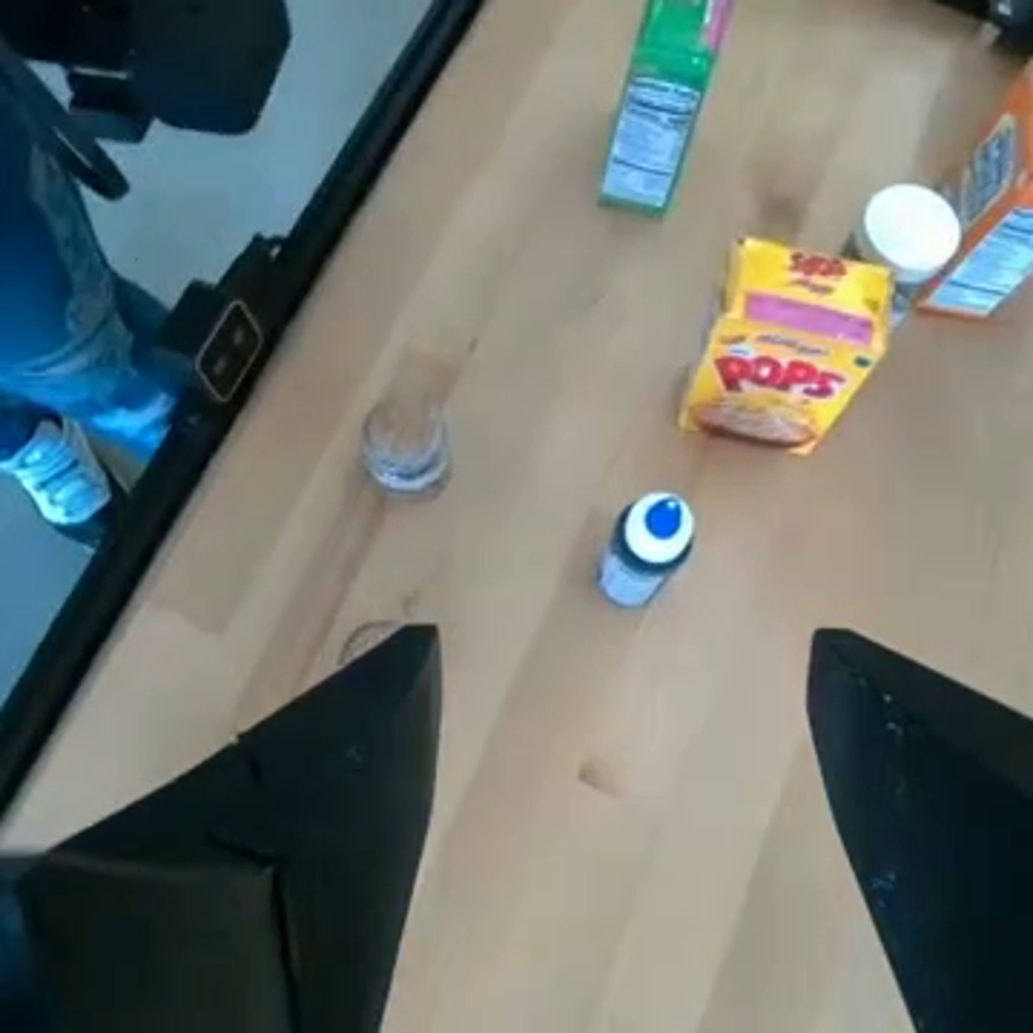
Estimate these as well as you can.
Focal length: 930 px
Q1. I need the 3D location of the blue-capped bottle in the camera's coordinate frame (x right, y down, z forward). What is it in centimetres?
A1. [4.5, 0.8, 38.4]

